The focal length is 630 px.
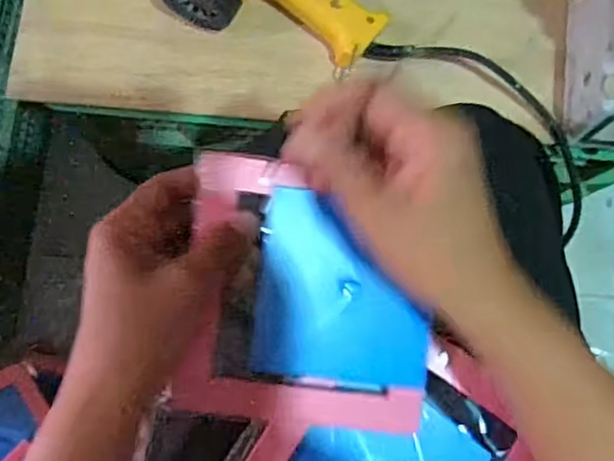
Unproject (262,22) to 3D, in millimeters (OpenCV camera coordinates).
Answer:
(-41, -188, 551)

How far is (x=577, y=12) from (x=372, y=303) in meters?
0.345

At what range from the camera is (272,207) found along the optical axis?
13.52 inches

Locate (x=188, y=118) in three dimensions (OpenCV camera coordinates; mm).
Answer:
(-108, -102, 556)

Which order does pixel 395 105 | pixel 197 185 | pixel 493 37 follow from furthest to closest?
pixel 493 37, pixel 197 185, pixel 395 105

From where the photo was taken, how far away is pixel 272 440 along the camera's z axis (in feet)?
1.199

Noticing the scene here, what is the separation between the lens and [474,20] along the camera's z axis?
55.2 cm

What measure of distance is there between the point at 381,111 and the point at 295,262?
0.346 ft

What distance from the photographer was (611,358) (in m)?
0.843

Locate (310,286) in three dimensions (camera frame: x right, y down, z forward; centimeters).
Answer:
(0.1, 3.0, 35.3)

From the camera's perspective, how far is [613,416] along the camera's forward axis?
291 mm

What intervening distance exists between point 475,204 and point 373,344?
0.355 ft

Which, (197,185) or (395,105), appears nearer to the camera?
(395,105)

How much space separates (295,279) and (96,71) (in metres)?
0.312

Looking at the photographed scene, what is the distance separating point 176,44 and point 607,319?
65.0 centimetres

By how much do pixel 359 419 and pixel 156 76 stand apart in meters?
0.345

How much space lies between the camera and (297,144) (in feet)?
1.008

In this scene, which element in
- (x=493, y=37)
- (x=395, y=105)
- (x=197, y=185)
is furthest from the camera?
(x=493, y=37)

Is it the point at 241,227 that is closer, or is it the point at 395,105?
the point at 395,105

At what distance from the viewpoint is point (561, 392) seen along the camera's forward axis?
294 millimetres

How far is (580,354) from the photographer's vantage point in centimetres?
29.8

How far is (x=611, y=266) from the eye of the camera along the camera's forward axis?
85.3 centimetres

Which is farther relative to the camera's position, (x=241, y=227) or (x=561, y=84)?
(x=561, y=84)
